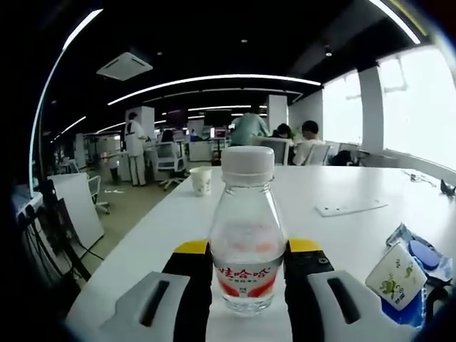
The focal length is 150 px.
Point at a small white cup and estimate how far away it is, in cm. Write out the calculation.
Location: (200, 174)
Edge pixels: (192, 181), (210, 181)
Size in the image = 210 - 192 = 18 px
Real size: about 5.6 cm
Distance = focal length * real size / size in the image = 150 * 5.6 / 18 = 46.7 cm
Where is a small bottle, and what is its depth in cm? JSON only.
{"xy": [247, 241], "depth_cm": 8.2}
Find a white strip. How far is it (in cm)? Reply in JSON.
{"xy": [235, 75], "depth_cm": 342.4}
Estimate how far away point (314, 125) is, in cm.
175.5
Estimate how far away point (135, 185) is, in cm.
283.6
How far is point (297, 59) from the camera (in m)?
2.617
